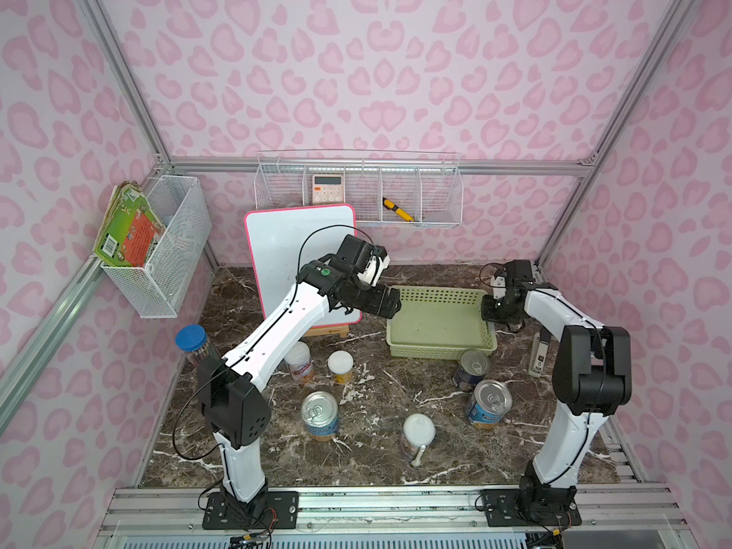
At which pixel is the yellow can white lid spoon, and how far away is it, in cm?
(418, 429), 73.3 cm
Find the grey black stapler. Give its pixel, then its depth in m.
(538, 357), 0.947 m
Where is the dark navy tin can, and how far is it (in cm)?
(473, 365), 86.2 cm
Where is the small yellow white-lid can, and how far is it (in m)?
(341, 363), 0.907 m
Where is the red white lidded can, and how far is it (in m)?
(299, 361), 0.863 m
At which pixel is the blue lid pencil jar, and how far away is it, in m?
(192, 339), 0.801 m
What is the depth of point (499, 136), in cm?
93.4
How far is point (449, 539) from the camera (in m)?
0.72
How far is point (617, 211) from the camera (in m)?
0.92
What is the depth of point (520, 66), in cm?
81.0
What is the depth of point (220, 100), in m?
0.86
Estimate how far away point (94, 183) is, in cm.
73.3
